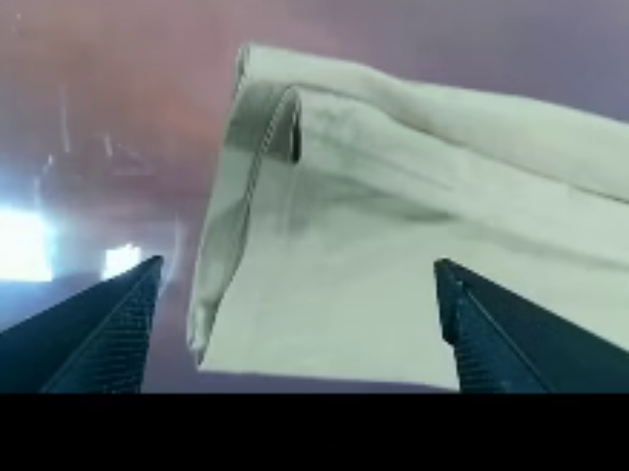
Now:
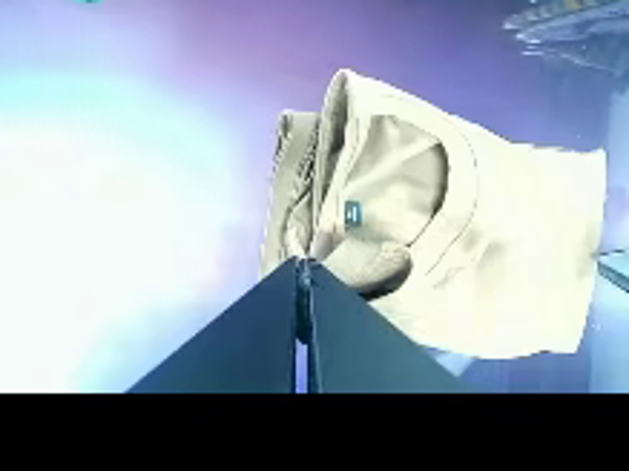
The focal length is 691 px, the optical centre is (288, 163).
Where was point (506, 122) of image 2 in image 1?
out of view
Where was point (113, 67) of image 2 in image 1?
[299, 68]
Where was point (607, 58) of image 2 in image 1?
out of view
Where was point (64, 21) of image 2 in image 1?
[239, 10]
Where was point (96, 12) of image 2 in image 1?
out of view
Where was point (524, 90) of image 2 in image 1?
out of view
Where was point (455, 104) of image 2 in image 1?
out of view
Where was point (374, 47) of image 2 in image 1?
out of view
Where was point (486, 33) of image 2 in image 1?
out of view
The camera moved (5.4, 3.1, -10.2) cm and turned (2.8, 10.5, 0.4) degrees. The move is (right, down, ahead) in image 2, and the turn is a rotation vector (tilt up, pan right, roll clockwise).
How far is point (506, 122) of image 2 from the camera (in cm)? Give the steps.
Same point in image 1: out of view, so can't triangulate
Depth by eye ≈ 58.9 cm
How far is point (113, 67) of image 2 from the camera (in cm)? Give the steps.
Same point in image 1: (299, 68)
Lens distortion: small
Corrected for the turn = (299, 68) rotated by (-2.8, -10.5, -0.4) degrees = (171, 102)
Shift in x = 171 - 113 = 58 px
Pixels from centre = 171 - 288 = -117 px
Depth = (focal length · move right - pixels from centre · move ahead) / shift = (691 · 5.4 - (-117) · (-10.2)) / 58 = (3731.4 - 1193.4) / 58 = 2538 / 58 = 43.8 cm
